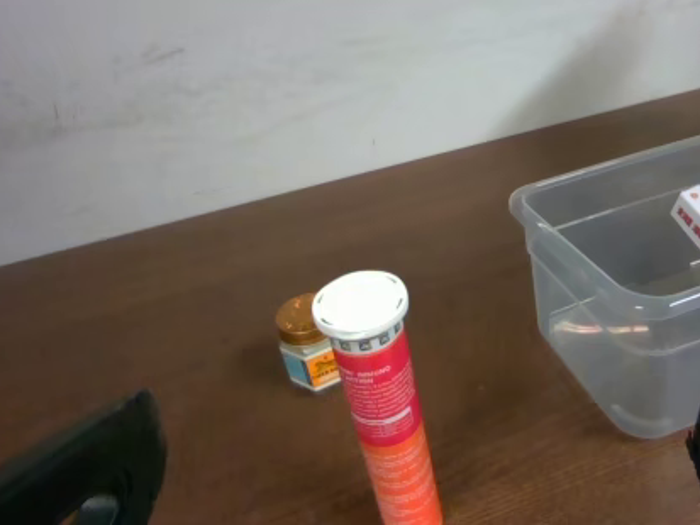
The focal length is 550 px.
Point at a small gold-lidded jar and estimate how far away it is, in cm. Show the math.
Pixel: (305, 346)
Opposite edges: (290, 300), (319, 391)
Size in pixels = sqrt((319 - 290)**2 + (391 - 300)**2) = 96 px
Physical size ~ 6.0 cm
Depth = focal length * physical size / size in pixels = 550 * 6.0 / 96 = 34.4 cm
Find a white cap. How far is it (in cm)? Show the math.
Pixel: (361, 302)
Opposite edges: (312, 305), (407, 305)
Size in pixels = 407 - 312 = 95 px
Physical size ~ 3.3 cm
Depth = focal length * physical size / size in pixels = 550 * 3.3 / 95 = 19.1 cm
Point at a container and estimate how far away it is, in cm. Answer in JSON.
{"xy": [653, 331], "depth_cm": 24.4}
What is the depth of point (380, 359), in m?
0.179
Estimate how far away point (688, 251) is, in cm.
38.8
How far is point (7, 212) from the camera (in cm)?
54.5
